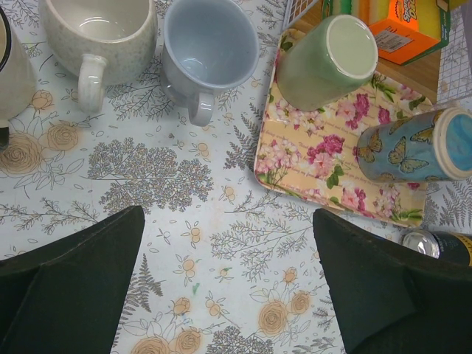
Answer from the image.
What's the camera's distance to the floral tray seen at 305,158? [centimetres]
Close to 37.9 centimetres.

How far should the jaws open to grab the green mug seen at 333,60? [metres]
I'd put it at 0.079 metres.

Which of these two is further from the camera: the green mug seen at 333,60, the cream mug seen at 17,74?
Farther: the green mug

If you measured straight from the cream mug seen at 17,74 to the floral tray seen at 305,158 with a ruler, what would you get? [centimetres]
It's about 31.1 centimetres.

